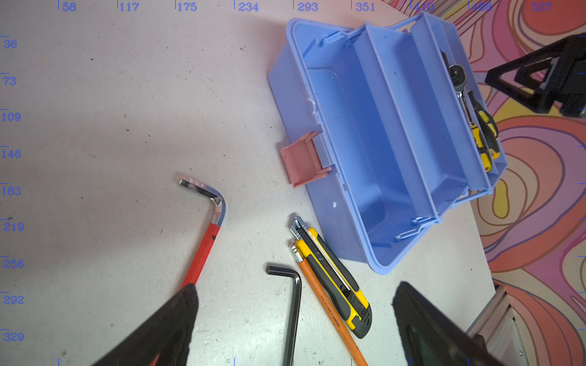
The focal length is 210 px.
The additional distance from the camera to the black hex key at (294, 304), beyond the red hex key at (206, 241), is 4 cm.
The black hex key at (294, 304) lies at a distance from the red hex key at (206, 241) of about 12 cm.
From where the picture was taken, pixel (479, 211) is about 56 cm away.
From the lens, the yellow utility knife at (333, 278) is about 25 cm away.
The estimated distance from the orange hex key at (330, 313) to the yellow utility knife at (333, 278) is 4 cm.
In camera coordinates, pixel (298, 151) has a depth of 24 cm.
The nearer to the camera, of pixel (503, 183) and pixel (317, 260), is pixel (317, 260).
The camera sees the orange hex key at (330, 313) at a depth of 24 cm.
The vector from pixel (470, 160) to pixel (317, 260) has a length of 23 cm.
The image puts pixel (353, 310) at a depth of 25 cm.
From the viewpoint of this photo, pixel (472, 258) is 47 cm away.
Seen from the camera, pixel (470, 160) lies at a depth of 27 cm.
